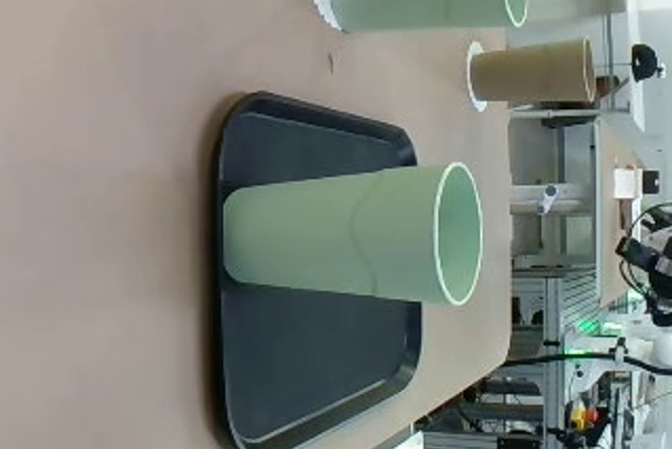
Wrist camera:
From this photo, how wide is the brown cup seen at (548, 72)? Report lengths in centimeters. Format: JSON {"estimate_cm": 7.3}
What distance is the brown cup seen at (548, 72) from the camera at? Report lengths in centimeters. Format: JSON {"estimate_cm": 96.3}
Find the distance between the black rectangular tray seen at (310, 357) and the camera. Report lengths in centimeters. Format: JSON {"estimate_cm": 61.8}
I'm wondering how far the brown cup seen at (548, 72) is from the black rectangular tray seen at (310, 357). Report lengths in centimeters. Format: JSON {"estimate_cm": 53.6}
